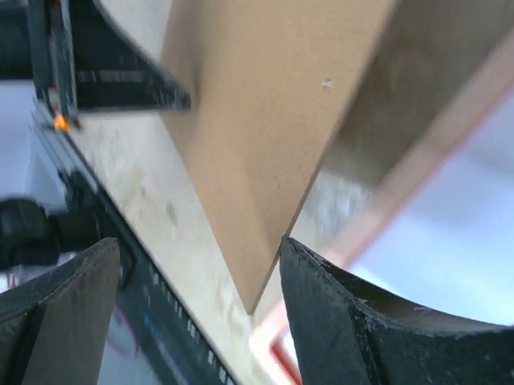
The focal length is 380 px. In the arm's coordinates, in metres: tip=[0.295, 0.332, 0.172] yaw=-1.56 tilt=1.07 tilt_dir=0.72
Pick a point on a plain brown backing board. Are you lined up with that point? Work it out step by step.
Plain brown backing board: at (273, 30)
Where the gripper would land, going straight down: (264, 232)
Gap right in the picture ≈ -0.005 m (as if seen from straight overhead; perspective puts the point's pixel right of the landing spot)
Gap up in the picture ≈ 0.093 m
Picture right, in the arm's axes = (cos(yaw), sin(yaw)) = (cos(-1.56), sin(-1.56)) = (0.011, -1.000)
Picture up, in the arm's axes = (-sin(yaw), cos(yaw)) = (1.000, 0.011)
Move = gap right * picture right + gap up * picture up = -0.005 * (0.011, -1.000) + 0.093 * (1.000, 0.011) = (0.093, 0.006) m
Goal = tip + move = (0.295, 0.332) + (0.093, 0.006) = (0.388, 0.338) m
Distance to move = sqrt(0.093^2 + 0.006^2) = 0.093 m
Lined up (within 0.02 m)? 0.093 >= 0.02, so no
